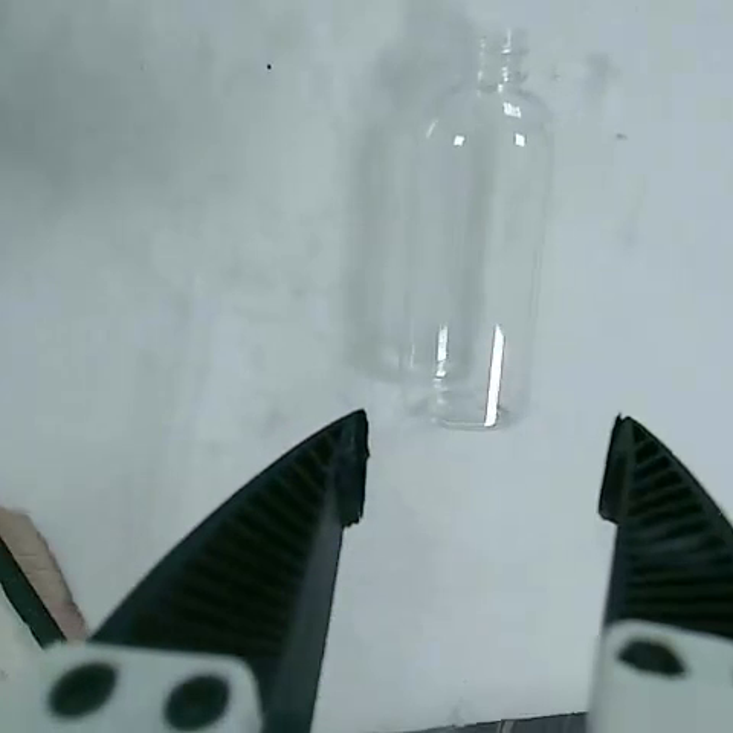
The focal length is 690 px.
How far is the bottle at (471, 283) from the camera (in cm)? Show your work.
Physical size: about 12.1 cm
Endpoints: (458, 426), (494, 35)
Size in the image = sqrt((494 - 458)^2 + (426 - 35)^2) = 393 px
Depth = focal length * physical size / size in the image = 690 * 12.1 / 393 = 21.2 cm
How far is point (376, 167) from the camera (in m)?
0.200
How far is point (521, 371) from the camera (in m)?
0.235
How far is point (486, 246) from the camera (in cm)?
21.8
